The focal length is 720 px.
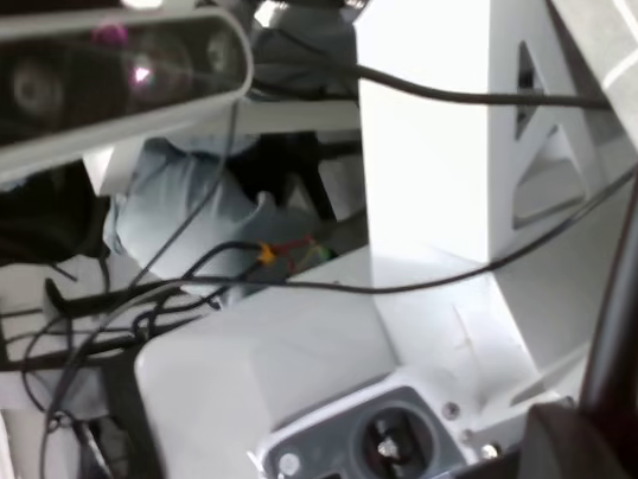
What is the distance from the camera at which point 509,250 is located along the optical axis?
0.466 metres

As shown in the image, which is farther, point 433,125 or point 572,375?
point 433,125

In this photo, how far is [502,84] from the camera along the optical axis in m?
0.381

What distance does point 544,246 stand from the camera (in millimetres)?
485

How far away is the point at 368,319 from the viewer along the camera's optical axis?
55.6 centimetres

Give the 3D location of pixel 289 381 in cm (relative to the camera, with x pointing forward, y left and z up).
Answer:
(53.1, 2.2, -10.5)

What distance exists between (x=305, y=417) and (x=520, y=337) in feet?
0.477

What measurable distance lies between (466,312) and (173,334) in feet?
0.742

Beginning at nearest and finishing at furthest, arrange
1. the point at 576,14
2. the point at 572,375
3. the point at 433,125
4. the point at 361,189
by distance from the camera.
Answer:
the point at 576,14 < the point at 572,375 < the point at 433,125 < the point at 361,189

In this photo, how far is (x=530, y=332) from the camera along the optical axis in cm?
45.4

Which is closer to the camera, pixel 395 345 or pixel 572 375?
pixel 572 375

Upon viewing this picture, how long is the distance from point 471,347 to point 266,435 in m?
0.148

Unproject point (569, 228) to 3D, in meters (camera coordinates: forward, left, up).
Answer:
(0.499, -0.171, 0.008)

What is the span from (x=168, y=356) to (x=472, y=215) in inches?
9.95

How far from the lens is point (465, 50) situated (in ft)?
1.221

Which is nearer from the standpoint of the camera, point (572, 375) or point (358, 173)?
point (572, 375)

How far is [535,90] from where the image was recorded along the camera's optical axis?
1.354ft

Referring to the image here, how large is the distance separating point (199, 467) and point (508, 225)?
275 millimetres

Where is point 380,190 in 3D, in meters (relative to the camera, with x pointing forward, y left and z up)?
(0.495, -0.042, 0.034)

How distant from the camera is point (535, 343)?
452 mm

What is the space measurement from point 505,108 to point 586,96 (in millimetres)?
56

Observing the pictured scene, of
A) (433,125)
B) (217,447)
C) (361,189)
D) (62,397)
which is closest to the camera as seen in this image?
(433,125)

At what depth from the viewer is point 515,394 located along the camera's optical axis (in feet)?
1.393
